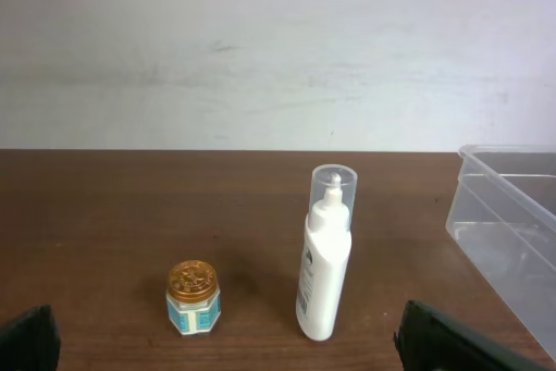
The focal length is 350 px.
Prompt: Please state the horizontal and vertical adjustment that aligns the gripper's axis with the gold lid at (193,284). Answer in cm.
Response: 3.0 centimeters left, 10.9 centimeters down.

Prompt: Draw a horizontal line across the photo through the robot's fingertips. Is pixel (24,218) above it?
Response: Yes.

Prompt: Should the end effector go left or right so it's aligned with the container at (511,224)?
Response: Right.

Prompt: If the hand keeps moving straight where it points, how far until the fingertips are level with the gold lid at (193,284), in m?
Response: ~0.145 meters.

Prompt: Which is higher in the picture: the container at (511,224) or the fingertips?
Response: The container at (511,224).

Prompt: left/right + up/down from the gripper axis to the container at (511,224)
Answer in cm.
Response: 25.0 centimeters right, 8.7 centimeters down.

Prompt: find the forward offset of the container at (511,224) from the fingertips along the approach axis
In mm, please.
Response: ~199 millimeters.

